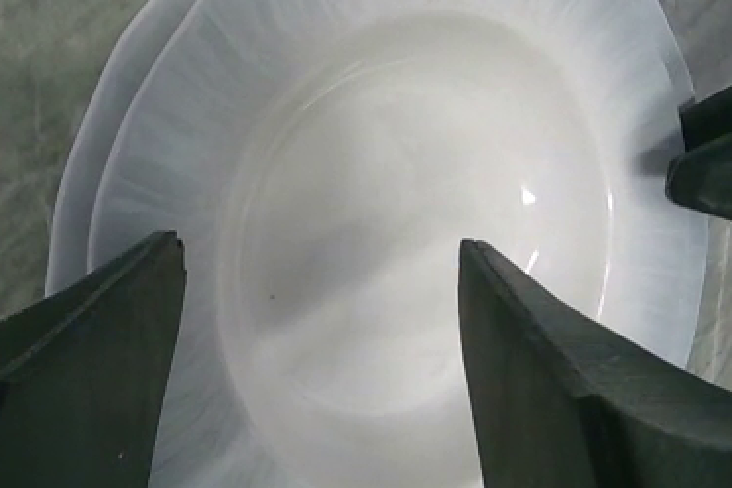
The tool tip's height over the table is six centimetres.
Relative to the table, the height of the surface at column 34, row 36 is zero centimetres.
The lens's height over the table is nineteen centimetres.
